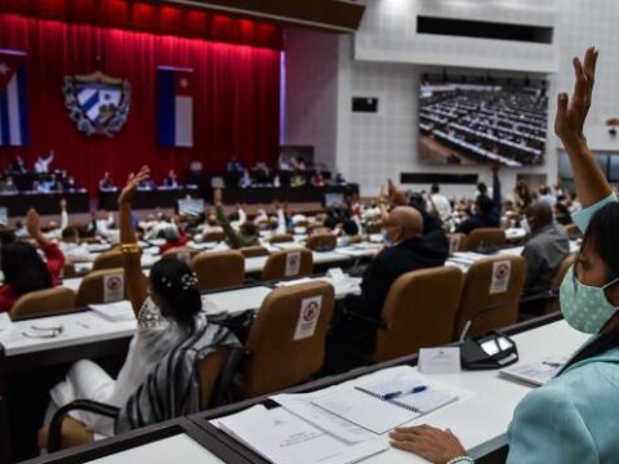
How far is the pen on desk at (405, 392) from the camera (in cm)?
199.5
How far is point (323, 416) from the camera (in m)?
1.800
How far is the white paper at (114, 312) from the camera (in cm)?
330.7
